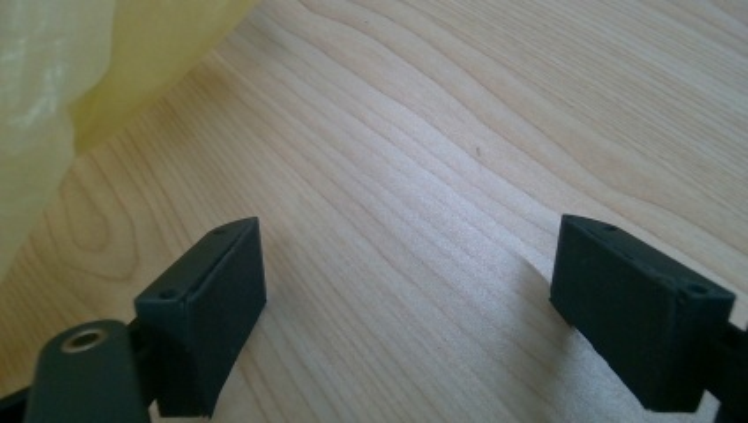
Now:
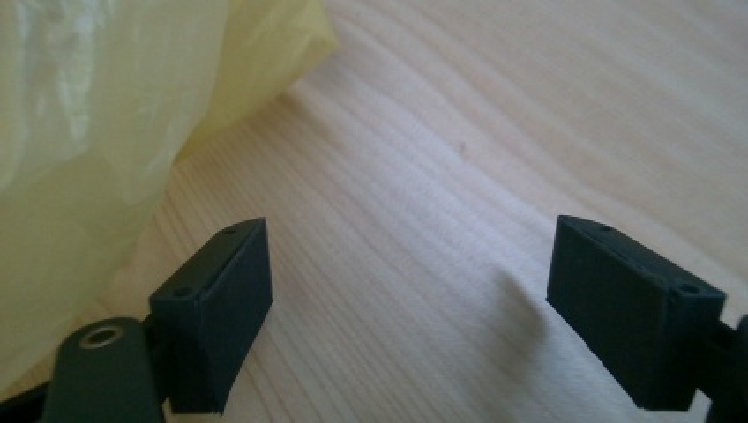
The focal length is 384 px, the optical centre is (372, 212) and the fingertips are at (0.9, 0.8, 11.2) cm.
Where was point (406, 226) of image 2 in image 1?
[419, 233]
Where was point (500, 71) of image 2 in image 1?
[514, 73]
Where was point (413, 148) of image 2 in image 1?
[426, 154]
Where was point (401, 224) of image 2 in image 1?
[414, 231]
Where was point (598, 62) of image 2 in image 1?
[618, 61]
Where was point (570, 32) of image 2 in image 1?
[586, 32]
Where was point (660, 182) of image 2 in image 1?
[694, 183]
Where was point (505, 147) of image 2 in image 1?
[523, 150]
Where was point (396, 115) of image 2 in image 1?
[407, 121]
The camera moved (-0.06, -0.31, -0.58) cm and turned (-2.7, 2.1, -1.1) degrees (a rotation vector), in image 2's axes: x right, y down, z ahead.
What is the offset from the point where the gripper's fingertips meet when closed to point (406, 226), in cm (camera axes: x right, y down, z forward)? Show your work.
Same point in image 1: (419, 233)
Lens distortion: small
Without the rotation = (419, 233) rotated by (2.7, -2.1, 1.1) degrees = (404, 216)
Parallax in y = 216 - 226 = -10 px
Pixels from centre = 216 - 212 = 4 px
Depth = (focal length * move down - pixels from centre * move ahead) / parallax = (384 * (-0.31) - 4 * (-0.58)) / (-10) = (-119.04 - (-2.32)) / (-10) = -116.72 / (-10) = 11.7 cm
Right of the camera = (x - centre x) * depth / focal length = (406 - 372) * 11.7 / 384 = 1.0 cm
Down from the camera = (y - centre y) * depth / focal length = (226 - 212) * 11.7 / 384 = 0.4 cm
Offset = (right, down, depth) - fingertips = (1.0, 0.4, 11.7) - (0.9, 0.8, 11.2) = (0.1, -0.4, 0.5) cm
Is that point where the fingertips would close? maybe
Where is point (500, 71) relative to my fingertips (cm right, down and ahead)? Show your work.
Same point in image 1: (514, 73)
Lens distortion: small
Without the rotation = (514, 73) rotated by (2.7, -2.1, 1.1) degrees = (503, 57)
Parallax in y = 57 - 71 = -14 px
Pixels from centre = 57 - 212 = -155 px
Depth = (focal length * move down - pixels from centre * move ahead) / parallax = (384 * (-0.31) - (-155) * (-0.58)) / (-14) = (-119.04 - 89.9) / (-14) = -208.94 / (-14) = 14.9 cm
Right of the camera = (x - centre x) * depth / focal length = (500 - 372) * 14.9 / 384 = 5.0 cm
Down from the camera = (y - centre y) * depth / focal length = (71 - 212) * 14.9 / 384 = -5.5 cm
Offset = (right, down, depth) - fingertips = (5.0, -5.5, 14.9) - (0.9, 0.8, 11.2) = (4.1, -6.3, 3.7) cm
Is that point where the fingertips would close? no
